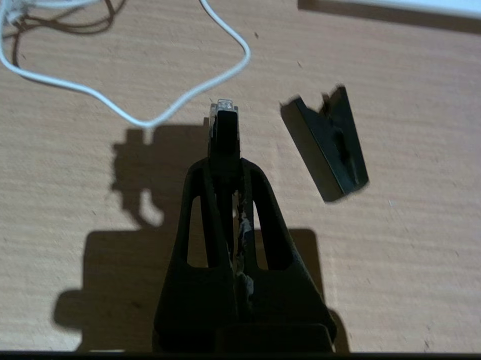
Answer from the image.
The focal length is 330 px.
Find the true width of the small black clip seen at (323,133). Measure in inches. 1.1 inches.
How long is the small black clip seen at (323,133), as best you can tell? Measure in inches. 1.7 inches.
